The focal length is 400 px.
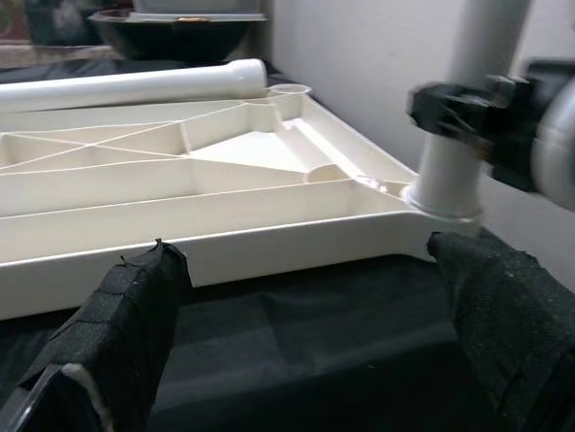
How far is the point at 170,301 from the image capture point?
8.8 centimetres

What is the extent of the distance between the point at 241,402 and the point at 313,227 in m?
0.105

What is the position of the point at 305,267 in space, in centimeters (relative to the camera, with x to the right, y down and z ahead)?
(1.2, 3.4, 26.0)

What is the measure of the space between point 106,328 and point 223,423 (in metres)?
0.141

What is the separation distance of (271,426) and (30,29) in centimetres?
116.9

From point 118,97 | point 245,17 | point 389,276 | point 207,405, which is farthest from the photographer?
point 245,17

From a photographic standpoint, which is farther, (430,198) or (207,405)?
(430,198)

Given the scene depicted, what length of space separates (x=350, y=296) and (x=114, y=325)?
194 millimetres

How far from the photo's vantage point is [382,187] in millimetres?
301

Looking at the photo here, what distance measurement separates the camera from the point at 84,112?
41.8cm

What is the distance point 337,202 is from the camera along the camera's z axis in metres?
0.300

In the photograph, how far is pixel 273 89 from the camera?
0.504m

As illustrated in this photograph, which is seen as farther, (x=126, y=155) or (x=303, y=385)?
(x=126, y=155)

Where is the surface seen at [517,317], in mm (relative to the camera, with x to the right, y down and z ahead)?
(42, 19, 72)

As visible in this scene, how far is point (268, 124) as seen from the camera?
18.88 inches

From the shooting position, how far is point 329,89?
67.4 centimetres

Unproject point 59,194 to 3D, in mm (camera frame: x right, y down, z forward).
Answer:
(-161, -15, 278)

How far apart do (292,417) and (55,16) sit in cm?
115.9

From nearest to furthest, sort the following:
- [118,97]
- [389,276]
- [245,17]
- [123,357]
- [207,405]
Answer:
1. [123,357]
2. [207,405]
3. [389,276]
4. [118,97]
5. [245,17]

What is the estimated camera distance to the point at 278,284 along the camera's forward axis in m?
0.248

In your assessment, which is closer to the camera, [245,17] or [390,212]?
[390,212]

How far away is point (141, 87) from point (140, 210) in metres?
0.261

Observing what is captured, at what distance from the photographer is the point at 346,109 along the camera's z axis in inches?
24.63
